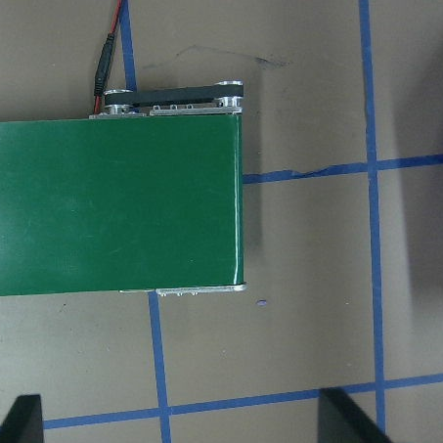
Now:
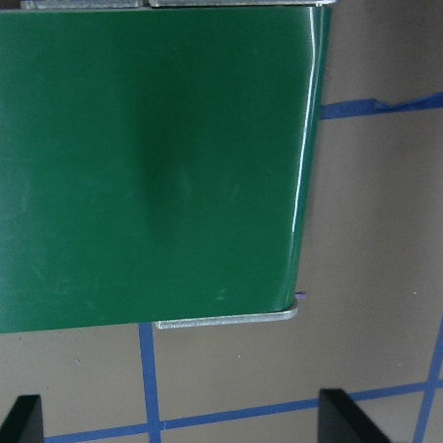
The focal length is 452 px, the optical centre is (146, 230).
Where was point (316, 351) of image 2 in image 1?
[281, 349]
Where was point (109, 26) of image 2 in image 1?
[129, 125]
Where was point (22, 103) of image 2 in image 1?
[86, 161]
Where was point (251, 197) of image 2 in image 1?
[208, 212]
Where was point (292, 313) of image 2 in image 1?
[243, 287]
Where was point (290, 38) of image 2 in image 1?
[220, 129]
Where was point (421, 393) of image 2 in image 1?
[373, 393]
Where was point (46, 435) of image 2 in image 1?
[79, 415]
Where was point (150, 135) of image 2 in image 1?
[150, 177]
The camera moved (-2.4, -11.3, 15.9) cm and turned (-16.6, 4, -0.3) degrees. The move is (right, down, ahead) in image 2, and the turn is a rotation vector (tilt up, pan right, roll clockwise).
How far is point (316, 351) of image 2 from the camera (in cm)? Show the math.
Match in image 1: (281, 349)
Lens distortion: small
Corrected for the turn = (281, 349) rotated by (16.6, -4, 0.3) degrees = (243, 215)
Parallax in y = 215 - 351 = -136 px
Pixels from centre = 215 - 230 = -15 px
Depth = (focal length * move down - pixels from centre * move ahead) / parallax = (452 * (-11.3) - (-15) * 15.9) / (-136) = (-5107.6 - (-238.5)) / (-136) = -4869.1 / (-136) = 35.8 cm
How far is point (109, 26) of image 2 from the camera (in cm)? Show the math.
Match in image 1: (129, 125)
Lens distortion: small
Corrected for the turn = (129, 125) rotated by (16.6, -4, 0.3) degrees = (94, -29)
Parallax in y = -29 - 26 = -55 px
Pixels from centre = -29 - 230 = -259 px
Depth = (focal length * move down - pixels from centre * move ahead) / parallax = (452 * (-11.3) - (-259) * 15.9) / (-55) = (-5107.6 - (-4118.1)) / (-55) = -989.5 / (-55) = 18.0 cm
